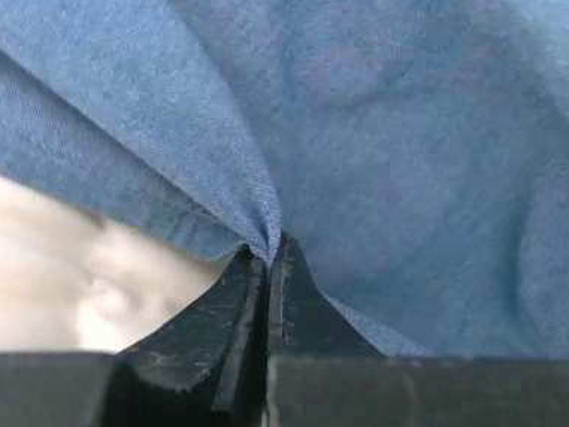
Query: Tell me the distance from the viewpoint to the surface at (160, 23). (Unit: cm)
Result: 15.1 cm.
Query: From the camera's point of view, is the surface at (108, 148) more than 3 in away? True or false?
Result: True.
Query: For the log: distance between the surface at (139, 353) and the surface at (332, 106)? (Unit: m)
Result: 0.105 m.
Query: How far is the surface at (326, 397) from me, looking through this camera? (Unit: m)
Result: 0.033 m.
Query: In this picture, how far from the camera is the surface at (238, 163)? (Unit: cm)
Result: 15.3 cm.
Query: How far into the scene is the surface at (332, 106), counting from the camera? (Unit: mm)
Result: 165 mm.
